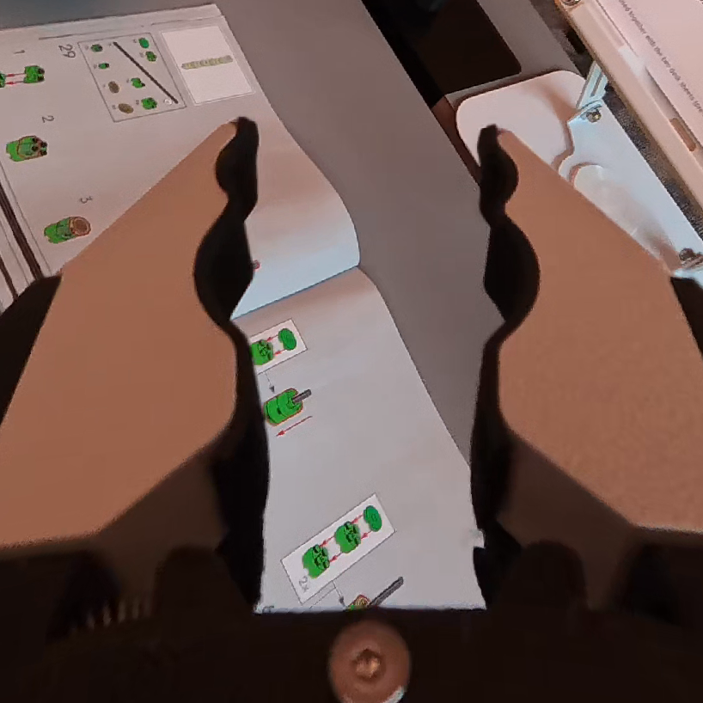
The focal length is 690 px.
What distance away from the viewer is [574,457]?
0.073 m

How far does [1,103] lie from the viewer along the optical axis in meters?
0.339

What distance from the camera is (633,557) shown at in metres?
0.068

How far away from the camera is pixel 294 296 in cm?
37.5

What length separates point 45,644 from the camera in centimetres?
6.3

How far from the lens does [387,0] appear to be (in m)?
0.477

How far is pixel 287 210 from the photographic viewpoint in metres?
0.371

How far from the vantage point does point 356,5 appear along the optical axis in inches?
18.15

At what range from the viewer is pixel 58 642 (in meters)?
0.060
